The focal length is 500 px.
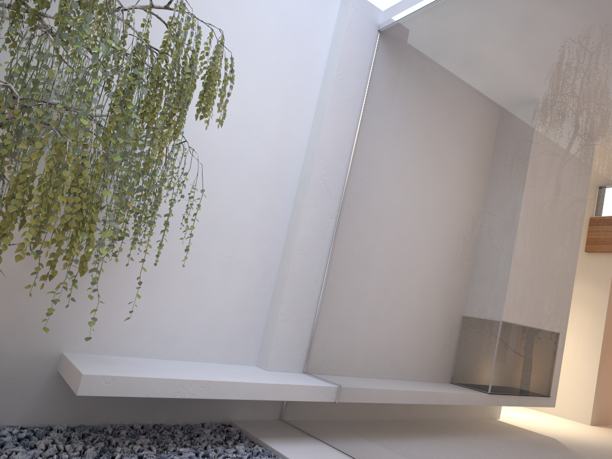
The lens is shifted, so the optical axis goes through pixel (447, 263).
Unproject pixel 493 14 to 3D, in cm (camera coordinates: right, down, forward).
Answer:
(26, -155, 312)

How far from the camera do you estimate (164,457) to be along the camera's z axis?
8.78 ft

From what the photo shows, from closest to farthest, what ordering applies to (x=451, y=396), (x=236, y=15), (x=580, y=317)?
(x=580, y=317), (x=451, y=396), (x=236, y=15)

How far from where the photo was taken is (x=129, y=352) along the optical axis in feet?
10.3

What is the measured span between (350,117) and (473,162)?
4.84 ft

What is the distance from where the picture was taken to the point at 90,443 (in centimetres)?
271

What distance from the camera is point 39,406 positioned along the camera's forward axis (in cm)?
283

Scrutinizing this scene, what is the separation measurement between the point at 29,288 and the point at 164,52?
163 cm

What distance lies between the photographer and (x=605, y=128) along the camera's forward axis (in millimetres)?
2358

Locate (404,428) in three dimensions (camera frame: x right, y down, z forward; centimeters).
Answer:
(-22, 94, 286)

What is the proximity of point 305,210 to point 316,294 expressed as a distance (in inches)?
24.9

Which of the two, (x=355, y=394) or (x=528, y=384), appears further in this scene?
(x=355, y=394)

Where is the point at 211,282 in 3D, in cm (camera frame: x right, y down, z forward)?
(-162, 13, 345)

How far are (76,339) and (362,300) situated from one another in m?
1.67

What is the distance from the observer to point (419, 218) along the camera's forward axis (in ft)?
10.5

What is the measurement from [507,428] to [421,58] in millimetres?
2601

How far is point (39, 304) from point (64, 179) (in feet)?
5.61

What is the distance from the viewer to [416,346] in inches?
116

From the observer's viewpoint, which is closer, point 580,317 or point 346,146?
point 580,317

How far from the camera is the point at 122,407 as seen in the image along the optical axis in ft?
10.2

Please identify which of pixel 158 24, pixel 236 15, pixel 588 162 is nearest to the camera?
pixel 588 162

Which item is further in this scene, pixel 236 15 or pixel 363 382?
pixel 236 15

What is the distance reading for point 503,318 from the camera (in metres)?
2.53
